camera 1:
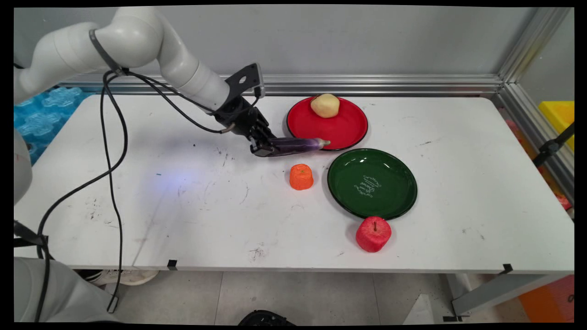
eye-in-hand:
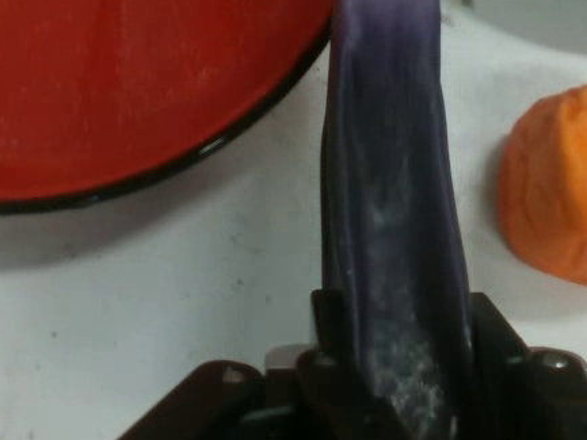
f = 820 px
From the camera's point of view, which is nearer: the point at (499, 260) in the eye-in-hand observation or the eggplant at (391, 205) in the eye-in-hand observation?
the eggplant at (391, 205) in the eye-in-hand observation
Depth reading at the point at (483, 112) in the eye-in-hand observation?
29.2 cm
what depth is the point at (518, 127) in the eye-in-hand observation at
26.6 cm
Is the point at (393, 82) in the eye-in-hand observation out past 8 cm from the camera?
yes
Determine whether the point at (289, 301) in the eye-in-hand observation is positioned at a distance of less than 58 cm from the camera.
yes
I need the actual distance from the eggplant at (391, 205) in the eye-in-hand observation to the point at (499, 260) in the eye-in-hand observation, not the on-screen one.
11.7 cm
